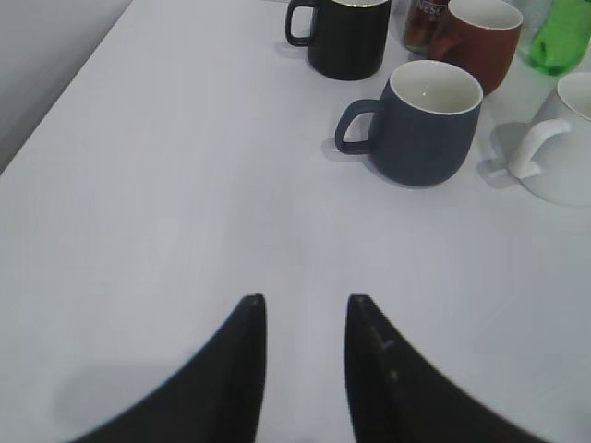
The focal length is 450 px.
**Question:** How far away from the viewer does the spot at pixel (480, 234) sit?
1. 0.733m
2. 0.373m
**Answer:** 2

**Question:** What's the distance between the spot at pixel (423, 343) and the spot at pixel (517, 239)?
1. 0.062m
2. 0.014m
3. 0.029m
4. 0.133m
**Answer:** 4

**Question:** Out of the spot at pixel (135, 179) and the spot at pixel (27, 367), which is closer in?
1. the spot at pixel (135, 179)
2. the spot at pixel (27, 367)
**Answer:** 2

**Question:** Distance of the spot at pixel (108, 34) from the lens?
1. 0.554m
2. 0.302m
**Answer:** 1

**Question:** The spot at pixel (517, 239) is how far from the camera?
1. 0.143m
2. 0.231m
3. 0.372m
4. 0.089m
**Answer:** 3

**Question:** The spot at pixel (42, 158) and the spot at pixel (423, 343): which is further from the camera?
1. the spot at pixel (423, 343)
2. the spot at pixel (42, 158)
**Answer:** 2

